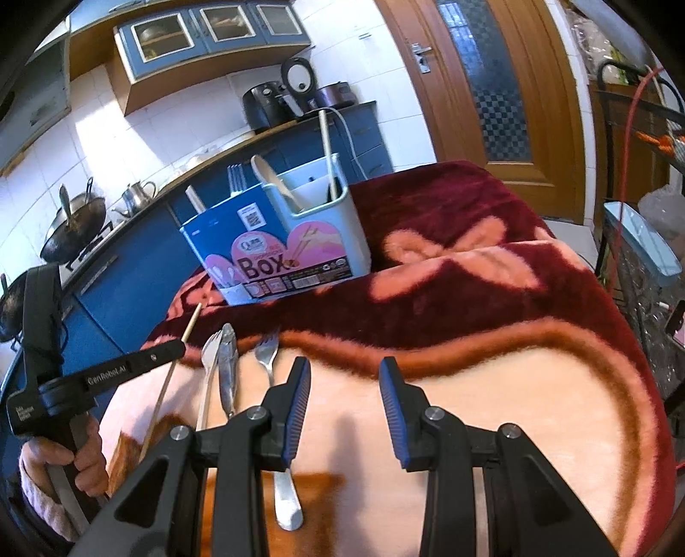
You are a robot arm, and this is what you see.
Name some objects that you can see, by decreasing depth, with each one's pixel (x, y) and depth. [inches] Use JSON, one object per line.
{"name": "black air fryer", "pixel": [265, 107], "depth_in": 37.5}
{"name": "silver kettle", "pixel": [135, 199], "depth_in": 30.8}
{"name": "blue wall cabinet", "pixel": [133, 287], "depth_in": 22.1}
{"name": "metal fork", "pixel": [236, 180], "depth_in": 10.6}
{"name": "light blue plastic basket", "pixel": [309, 180], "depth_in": 10.3}
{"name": "blue utensil box", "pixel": [252, 244], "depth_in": 9.4}
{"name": "metal knife", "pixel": [227, 356], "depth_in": 8.9}
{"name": "metal fork", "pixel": [289, 514], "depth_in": 4.1}

